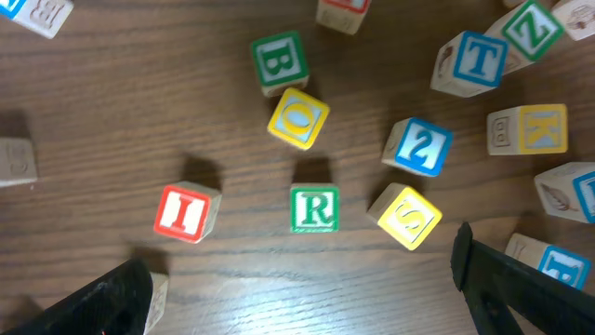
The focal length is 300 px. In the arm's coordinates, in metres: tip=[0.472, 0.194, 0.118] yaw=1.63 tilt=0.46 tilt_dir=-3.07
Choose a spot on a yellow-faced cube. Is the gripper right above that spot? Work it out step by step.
Yellow-faced cube: at (298, 119)
Spot straight below the gripper: (295, 227)
Gap right in the picture: about 0.001 m
Gap up in the picture: about 0.066 m
Picture right, in the arm's axes = (cos(yaw), sin(yaw)) = (cos(1.63), sin(1.63)) = (-0.059, 0.998)
Picture up, in the arm's axes = (-sin(yaw), cos(yaw)) = (-0.998, -0.059)
Move = gap right * picture right + gap up * picture up = 0.001 * (-0.059, 0.998) + 0.066 * (-0.998, -0.059) = (-0.066, -0.003) m
New position = tip + move = (0.472, 0.194) + (-0.066, -0.003) = (0.406, 0.191) m
Length of the move = sqrt((-0.066)^2 + (-0.003)^2) = 0.066 m
Lined up (within 0.02 m)? 0.066 >= 0.02, so no
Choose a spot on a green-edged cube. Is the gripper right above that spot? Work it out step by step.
Green-edged cube: at (277, 50)
Spot straight below the gripper: (295, 227)
Gap right in the picture: about -0.012 m
Gap up in the picture: about 0.108 m
Picture right, in the arm's axes = (cos(yaw), sin(yaw)) = (cos(1.63), sin(1.63)) = (-0.059, 0.998)
Picture up, in the arm's axes = (-sin(yaw), cos(yaw)) = (-0.998, -0.059)
Move = gap right * picture right + gap up * picture up = -0.012 * (-0.059, 0.998) + 0.108 * (-0.998, -0.059) = (-0.107, -0.018) m
New position = tip + move = (0.472, 0.194) + (-0.107, -0.018) = (0.365, 0.176) m
Length of the move = sqrt((-0.107)^2 + (-0.018)^2) = 0.109 m
Lined up (within 0.02 m)? 0.109 >= 0.02, so no
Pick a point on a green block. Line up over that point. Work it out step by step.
Green block: at (314, 200)
Spot straight below the gripper: (295, 227)
Gap right in the picture: about 0.011 m
Gap up in the picture: about 0.017 m
Picture right, in the arm's axes = (cos(yaw), sin(yaw)) = (cos(1.63), sin(1.63)) = (-0.059, 0.998)
Picture up, in the arm's axes = (-sin(yaw), cos(yaw)) = (-0.998, -0.059)
Move = gap right * picture right + gap up * picture up = 0.011 * (-0.059, 0.998) + 0.017 * (-0.998, -0.059) = (-0.018, 0.010) m
New position = tip + move = (0.472, 0.194) + (-0.018, 0.010) = (0.454, 0.204) m
Length of the move = sqrt((-0.018)^2 + 0.010^2) = 0.021 m
Lined up before moving (within 0.02 m)? 0.021 >= 0.02, so no
